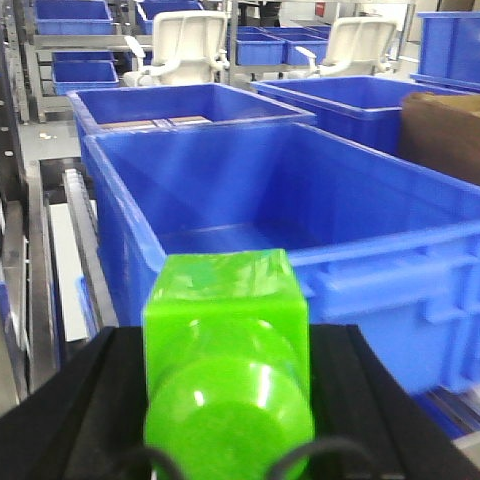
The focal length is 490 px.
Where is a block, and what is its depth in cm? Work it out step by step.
Position in the image: (224, 301)
Endpoints: (146, 370), (309, 362)
Size in pixels = √((309 − 146)² + (370 − 362)²) = 163 px
Actual size ≈ 3.2 cm
Depth = focal length × actual size / size in pixels = 490 × 3.2 / 163 = 9.6 cm
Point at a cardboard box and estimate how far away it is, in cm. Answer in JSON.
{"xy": [474, 149], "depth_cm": 65.7}
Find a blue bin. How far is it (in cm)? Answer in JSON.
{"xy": [414, 264], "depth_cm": 35.3}
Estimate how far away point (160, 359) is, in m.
0.094
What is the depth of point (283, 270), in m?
0.111
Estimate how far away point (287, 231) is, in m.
0.743
